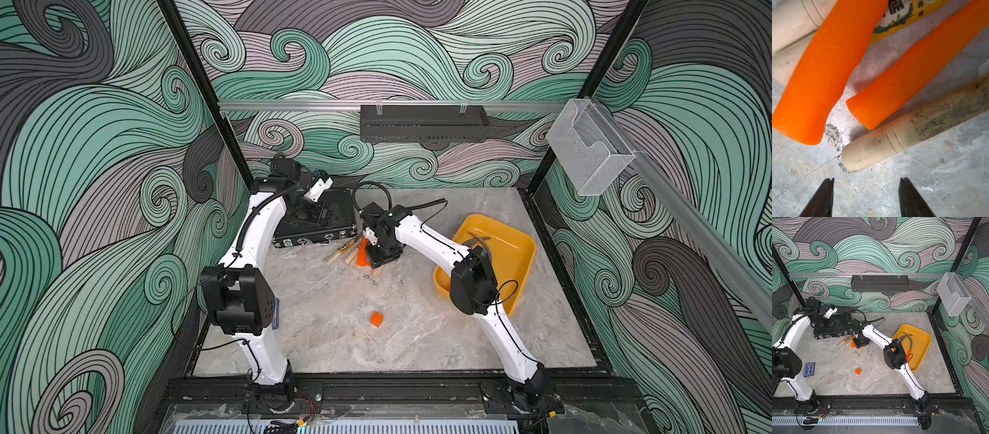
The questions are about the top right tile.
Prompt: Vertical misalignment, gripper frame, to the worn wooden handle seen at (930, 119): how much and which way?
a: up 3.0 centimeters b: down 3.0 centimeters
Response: a

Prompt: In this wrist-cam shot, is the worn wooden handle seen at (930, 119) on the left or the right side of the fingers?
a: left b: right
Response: b

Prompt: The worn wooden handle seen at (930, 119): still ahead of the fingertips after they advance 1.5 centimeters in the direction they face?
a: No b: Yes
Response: b

